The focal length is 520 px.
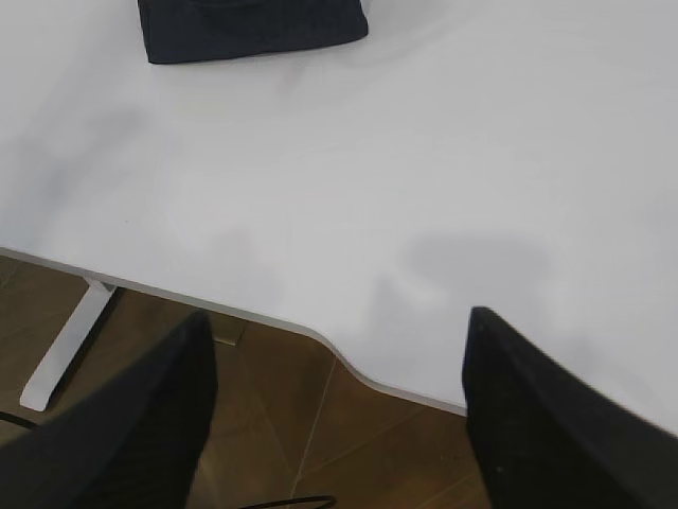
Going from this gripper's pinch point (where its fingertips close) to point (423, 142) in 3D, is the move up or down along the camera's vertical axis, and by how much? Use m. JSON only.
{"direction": "up", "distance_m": 0.109}

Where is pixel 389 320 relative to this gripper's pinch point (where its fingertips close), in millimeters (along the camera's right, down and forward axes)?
(36, 36, 252)

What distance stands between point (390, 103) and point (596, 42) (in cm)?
23.0

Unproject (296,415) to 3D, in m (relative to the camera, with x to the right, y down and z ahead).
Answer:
(-0.090, 0.359, 1.040)

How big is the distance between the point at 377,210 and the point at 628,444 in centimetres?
36.4

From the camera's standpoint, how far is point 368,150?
46.9 centimetres

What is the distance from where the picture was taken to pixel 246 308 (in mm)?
383

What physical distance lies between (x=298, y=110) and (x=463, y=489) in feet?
2.58

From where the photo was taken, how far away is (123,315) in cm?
119.5

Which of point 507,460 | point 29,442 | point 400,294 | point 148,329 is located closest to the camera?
point 29,442

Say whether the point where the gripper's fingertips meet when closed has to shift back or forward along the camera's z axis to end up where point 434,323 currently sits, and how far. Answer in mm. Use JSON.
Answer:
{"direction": "forward", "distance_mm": 249}

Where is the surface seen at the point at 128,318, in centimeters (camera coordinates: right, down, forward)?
(-48.5, 19.0, 119.1)

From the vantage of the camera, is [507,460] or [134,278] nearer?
[507,460]

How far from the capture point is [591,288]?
14.92 inches

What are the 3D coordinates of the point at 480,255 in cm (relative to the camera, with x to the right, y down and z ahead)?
(10.7, 1.5, 40.0)

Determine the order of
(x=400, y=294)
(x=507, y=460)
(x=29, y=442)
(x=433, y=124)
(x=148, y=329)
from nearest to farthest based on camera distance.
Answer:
(x=29, y=442) < (x=507, y=460) < (x=400, y=294) < (x=433, y=124) < (x=148, y=329)

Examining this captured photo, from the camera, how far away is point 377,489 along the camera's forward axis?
0.96m

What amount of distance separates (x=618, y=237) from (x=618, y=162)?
3.13 inches

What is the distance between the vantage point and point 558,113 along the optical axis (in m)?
0.48

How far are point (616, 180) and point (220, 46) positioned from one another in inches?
15.23

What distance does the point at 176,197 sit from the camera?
0.45 metres

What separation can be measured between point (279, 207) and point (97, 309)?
2.961 ft

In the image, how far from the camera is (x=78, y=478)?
0.199 ft

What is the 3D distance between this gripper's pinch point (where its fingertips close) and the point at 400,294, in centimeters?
26.8

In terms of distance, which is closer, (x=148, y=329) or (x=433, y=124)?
(x=433, y=124)

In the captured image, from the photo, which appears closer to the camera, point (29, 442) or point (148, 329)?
point (29, 442)

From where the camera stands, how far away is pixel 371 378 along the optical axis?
351 mm
